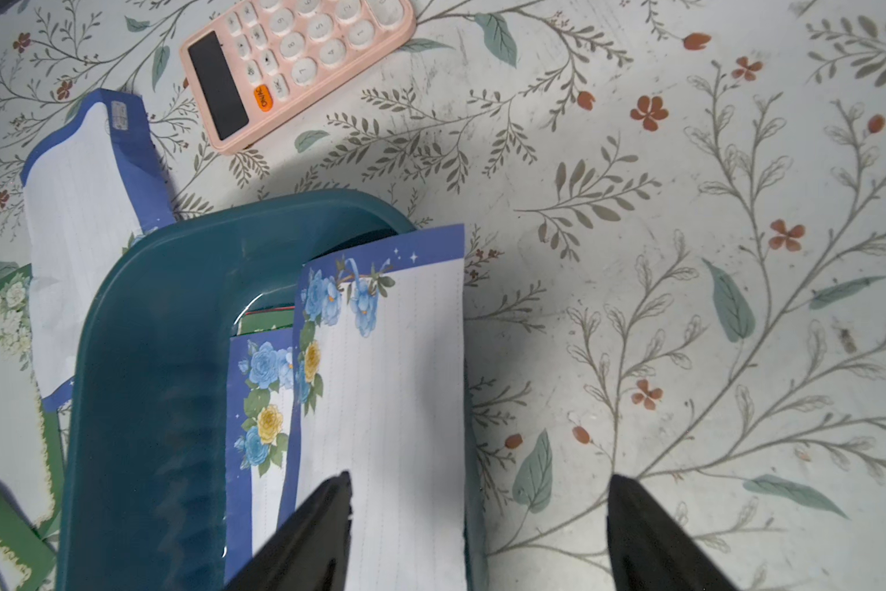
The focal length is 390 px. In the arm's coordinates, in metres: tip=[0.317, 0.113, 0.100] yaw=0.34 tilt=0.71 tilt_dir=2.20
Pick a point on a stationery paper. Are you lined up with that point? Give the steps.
Stationery paper: at (388, 393)
Going straight down, the gripper lands at: (530, 437)
Gap right in the picture ≈ -0.045 m
Gap up in the picture ≈ 0.020 m
Picture right, in the arm's axes = (cos(yaw), sin(yaw)) = (cos(0.34), sin(0.34)) = (0.943, 0.333)
Picture up, in the arm's axes = (-sin(yaw), cos(yaw)) = (-0.333, 0.943)
Move = gap right · picture right + gap up · picture up = -0.045 · (0.943, 0.333) + 0.020 · (-0.333, 0.943) = (-0.049, 0.004) m
New position = tip + move = (0.317, 0.113) + (-0.049, 0.004) = (0.268, 0.117) m
Length of the move = √((-0.049)² + 0.004²) = 0.049 m
Lined up (within 0.02 m)? 0.049 ≥ 0.02, so no
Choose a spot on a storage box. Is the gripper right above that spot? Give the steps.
Storage box: at (143, 358)
Going straight down, the gripper lands at: (530, 437)
Gap right in the picture ≈ -0.176 m
Gap up in the picture ≈ 0.031 m
Picture right, in the arm's axes = (cos(yaw), sin(yaw)) = (cos(0.34), sin(0.34)) = (0.943, 0.333)
Picture up, in the arm's axes = (-sin(yaw), cos(yaw)) = (-0.333, 0.943)
Move = gap right · picture right + gap up · picture up = -0.176 · (0.943, 0.333) + 0.031 · (-0.333, 0.943) = (-0.176, -0.029) m
New position = tip + move = (0.317, 0.113) + (-0.176, -0.029) = (0.141, 0.084) m
Length of the move = √((-0.176)² + (-0.029)²) = 0.178 m
Lined up (within 0.02 m)? 0.178 ≥ 0.02, so no
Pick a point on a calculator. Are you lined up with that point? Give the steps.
Calculator: at (300, 39)
Going straight down, the gripper lands at: (530, 437)
Gap right in the picture ≈ -0.131 m
Gap up in the picture ≈ 0.206 m
Picture right, in the arm's axes = (cos(yaw), sin(yaw)) = (cos(0.34), sin(0.34)) = (0.943, 0.333)
Picture up, in the arm's axes = (-sin(yaw), cos(yaw)) = (-0.333, 0.943)
Move = gap right · picture right + gap up · picture up = -0.131 · (0.943, 0.333) + 0.206 · (-0.333, 0.943) = (-0.192, 0.151) m
New position = tip + move = (0.317, 0.113) + (-0.192, 0.151) = (0.125, 0.264) m
Length of the move = √((-0.192)² + 0.151²) = 0.244 m
Lined up (within 0.02 m)? 0.244 ≥ 0.02, so no
